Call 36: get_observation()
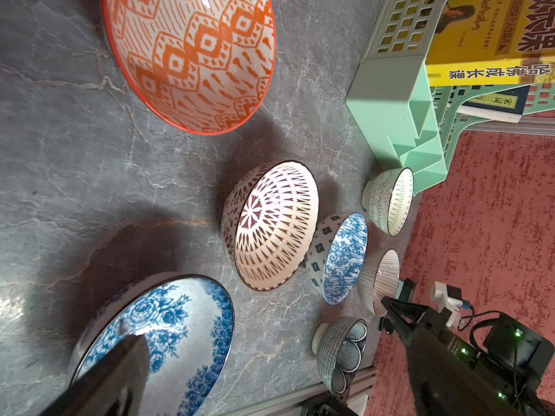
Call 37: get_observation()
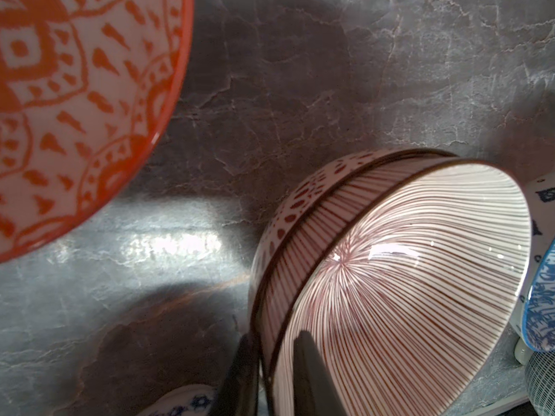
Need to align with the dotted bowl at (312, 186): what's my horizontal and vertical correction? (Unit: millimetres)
12 millimeters to the right, then 43 millimeters up
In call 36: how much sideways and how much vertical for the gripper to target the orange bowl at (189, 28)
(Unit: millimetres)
63 millimeters to the left, then 88 millimeters up
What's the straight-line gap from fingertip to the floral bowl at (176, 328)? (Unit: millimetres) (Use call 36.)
183 millimeters
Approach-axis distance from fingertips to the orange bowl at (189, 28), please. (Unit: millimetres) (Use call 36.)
175 millimeters
